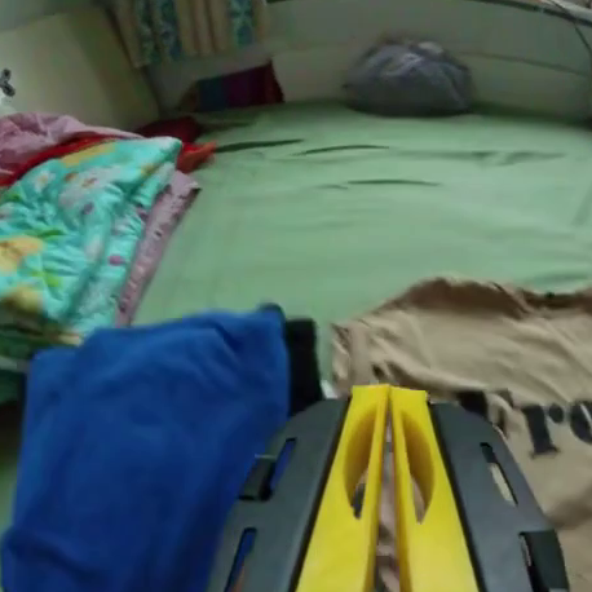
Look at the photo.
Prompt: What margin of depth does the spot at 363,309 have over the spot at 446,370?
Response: Estimated 0.103 metres.

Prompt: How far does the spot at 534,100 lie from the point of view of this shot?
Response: Looks like 1.149 metres.

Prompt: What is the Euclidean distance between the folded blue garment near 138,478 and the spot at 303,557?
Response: Straight line: 0.235 metres.

